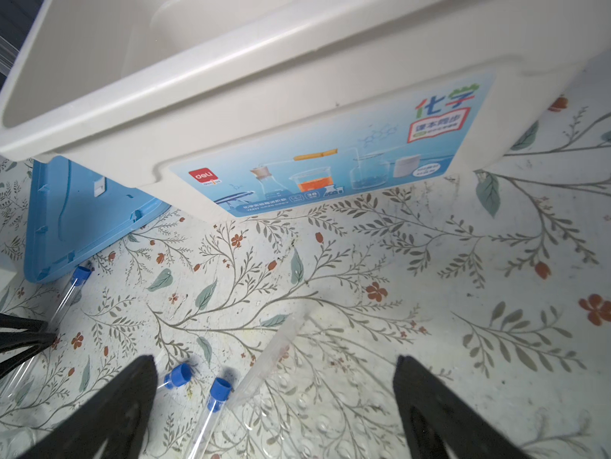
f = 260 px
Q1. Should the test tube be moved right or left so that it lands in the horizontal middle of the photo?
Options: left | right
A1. right

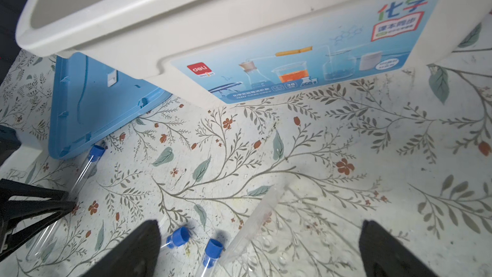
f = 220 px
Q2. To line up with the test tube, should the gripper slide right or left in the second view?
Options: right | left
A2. left

